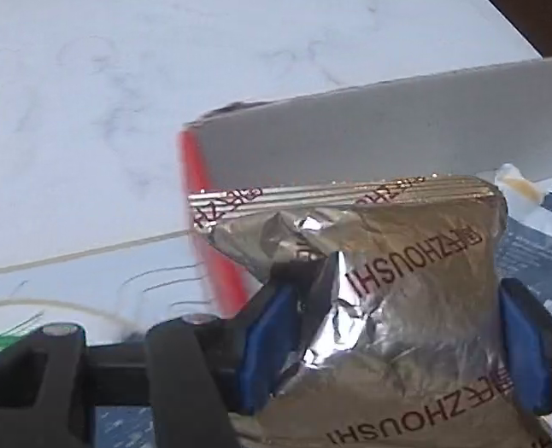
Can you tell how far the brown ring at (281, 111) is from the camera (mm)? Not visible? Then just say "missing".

missing

